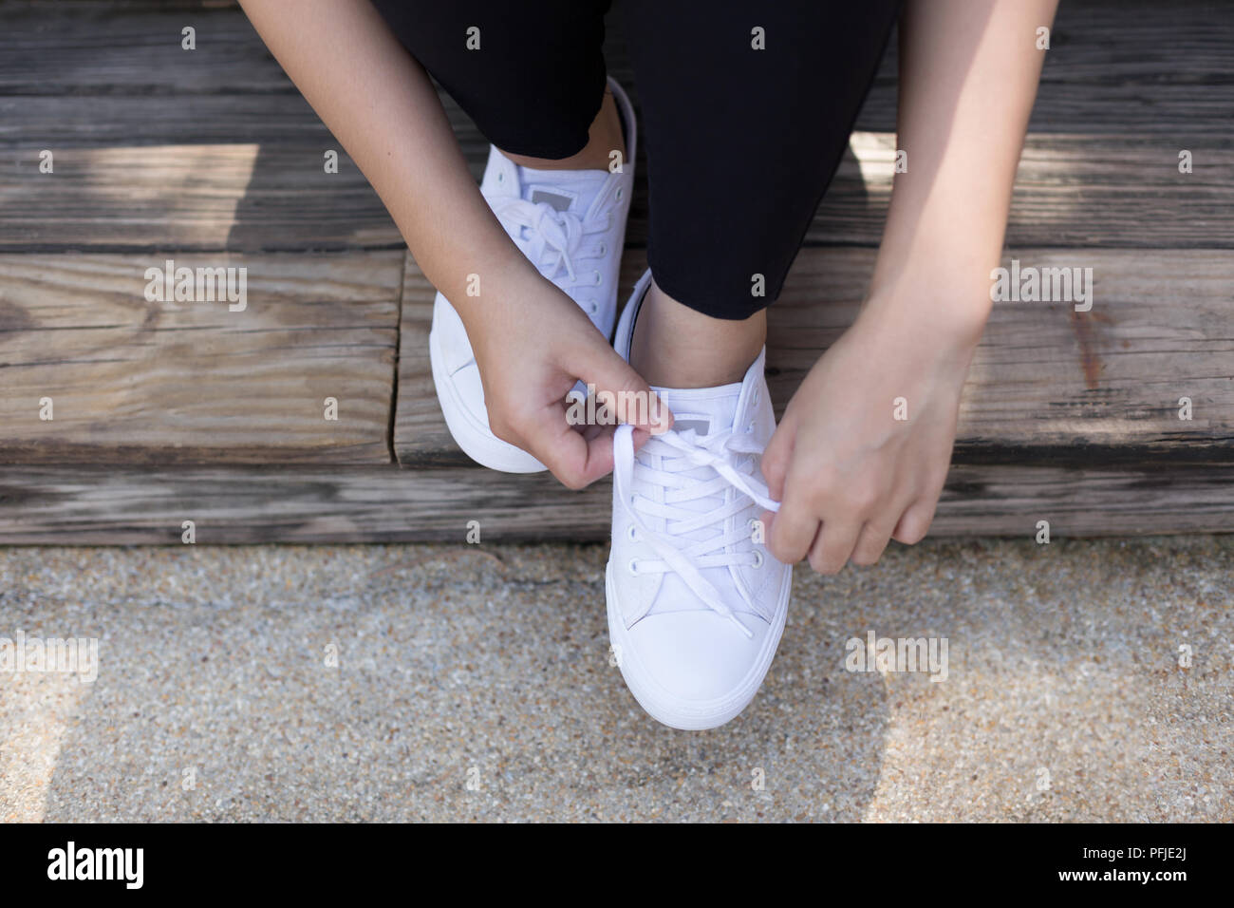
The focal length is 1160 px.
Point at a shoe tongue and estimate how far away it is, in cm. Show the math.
Location: (704, 424)
Opposite edges: (685, 609), (707, 389)
Size in the image = √((707 - 685)² + (609 - 389)²) = 221 px
Real size ≈ 11.3 cm
Depth = focal length · real size / size in the image = 1160 · 11.3 / 221 = 59.3 cm
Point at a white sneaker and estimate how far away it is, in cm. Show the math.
Location: (694, 554)
Opposite edges: (649, 272), (694, 728)
Size in the image = √((694 - 649)² + (728 - 272)²) = 458 px
Real size ≈ 24.1 cm
Depth = focal length · real size / size in the image = 1160 · 24.1 / 458 = 61.0 cm
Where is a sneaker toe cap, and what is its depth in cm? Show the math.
Location: (699, 656)
Opposite edges: (633, 648), (757, 661)
Size in the image = √((757 - 633)² + (661 - 648)²) = 125 px
Real size ≈ 6.6 cm
Depth = focal length · real size / size in the image = 1160 · 6.6 / 125 = 61.2 cm
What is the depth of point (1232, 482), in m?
0.706
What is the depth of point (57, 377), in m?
0.680
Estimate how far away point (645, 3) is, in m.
0.474
